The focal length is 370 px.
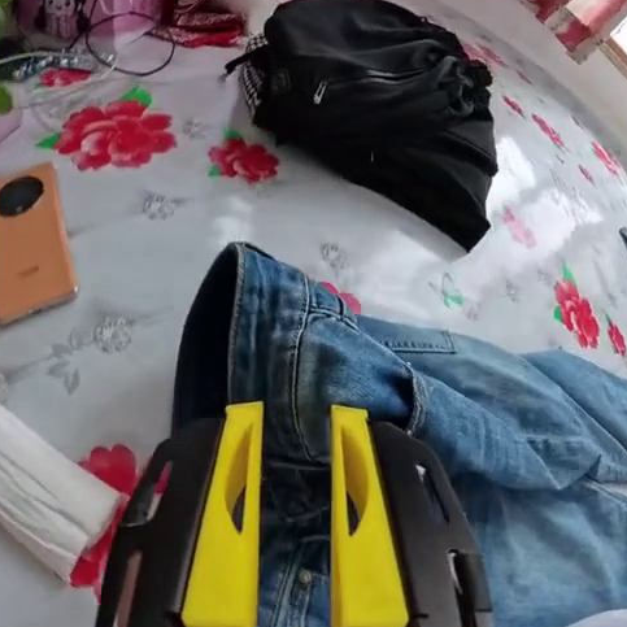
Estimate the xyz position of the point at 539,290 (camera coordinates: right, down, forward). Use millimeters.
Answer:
(380, -58, 561)

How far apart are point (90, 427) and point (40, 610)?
160 millimetres

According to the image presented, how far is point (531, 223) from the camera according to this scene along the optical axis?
0.653 metres

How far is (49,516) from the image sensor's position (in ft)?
0.604

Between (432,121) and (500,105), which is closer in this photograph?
(432,121)

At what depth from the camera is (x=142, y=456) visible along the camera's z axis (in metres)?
0.259

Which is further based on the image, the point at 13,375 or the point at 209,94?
the point at 209,94

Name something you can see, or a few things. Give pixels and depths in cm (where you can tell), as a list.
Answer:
- black bag (384, 99): 40.3 cm
- blue jeans (534, 423)
- orange phone (27, 244): 29.1 cm
- rolled white cloth (26, 490): 18.6 cm

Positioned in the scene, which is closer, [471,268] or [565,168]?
[471,268]

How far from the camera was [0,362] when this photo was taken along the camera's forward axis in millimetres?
247

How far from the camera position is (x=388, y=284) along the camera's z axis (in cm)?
42.5

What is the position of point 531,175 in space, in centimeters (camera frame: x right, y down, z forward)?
(50.4, -35.0, 76.7)

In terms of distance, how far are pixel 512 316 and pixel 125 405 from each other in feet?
1.665

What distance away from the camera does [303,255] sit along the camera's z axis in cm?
39.9

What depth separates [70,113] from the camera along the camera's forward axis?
391mm

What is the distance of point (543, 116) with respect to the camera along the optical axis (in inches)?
42.59

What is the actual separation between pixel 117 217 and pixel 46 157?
0.473 feet

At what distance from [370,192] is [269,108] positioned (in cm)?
17.1
